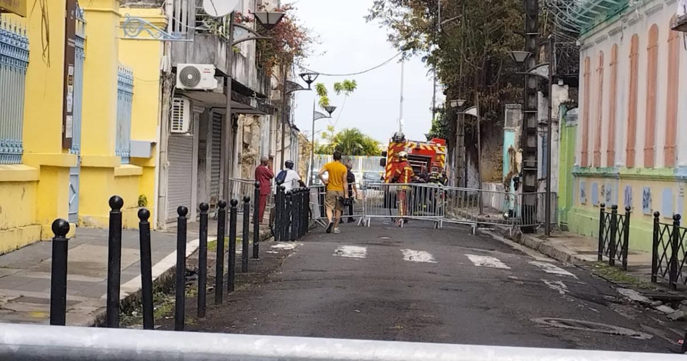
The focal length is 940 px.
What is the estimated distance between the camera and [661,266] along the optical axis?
14477 millimetres

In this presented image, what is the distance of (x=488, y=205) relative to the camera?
32750mm

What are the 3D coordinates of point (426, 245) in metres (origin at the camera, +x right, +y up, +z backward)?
(1.63, -1.28, -18.42)

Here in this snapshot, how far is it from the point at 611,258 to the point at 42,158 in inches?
377

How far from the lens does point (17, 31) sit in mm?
12414

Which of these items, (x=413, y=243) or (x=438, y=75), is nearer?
(x=413, y=243)

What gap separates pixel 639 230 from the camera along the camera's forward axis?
18906 millimetres

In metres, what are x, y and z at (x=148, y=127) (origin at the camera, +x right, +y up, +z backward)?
(-3.89, 1.06, -18.69)

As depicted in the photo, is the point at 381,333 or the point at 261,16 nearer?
the point at 381,333

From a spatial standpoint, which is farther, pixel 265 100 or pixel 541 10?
pixel 541 10

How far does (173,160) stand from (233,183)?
13.9 feet

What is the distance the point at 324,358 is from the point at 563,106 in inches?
1080

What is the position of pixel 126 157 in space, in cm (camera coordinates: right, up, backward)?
(-412, 43, -1781)

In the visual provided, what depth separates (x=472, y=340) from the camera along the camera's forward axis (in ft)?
25.2

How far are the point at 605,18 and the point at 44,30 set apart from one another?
15.2 meters

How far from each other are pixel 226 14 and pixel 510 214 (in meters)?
10.1

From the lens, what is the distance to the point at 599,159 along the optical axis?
23797mm

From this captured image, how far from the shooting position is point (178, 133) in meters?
20.3

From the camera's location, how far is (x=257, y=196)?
15352mm

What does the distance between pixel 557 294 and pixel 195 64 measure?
1063 cm

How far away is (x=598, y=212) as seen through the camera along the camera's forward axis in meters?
22.9

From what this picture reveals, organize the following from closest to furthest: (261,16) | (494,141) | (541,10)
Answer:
(261,16), (541,10), (494,141)

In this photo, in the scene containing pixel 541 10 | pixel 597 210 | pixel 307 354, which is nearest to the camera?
pixel 307 354
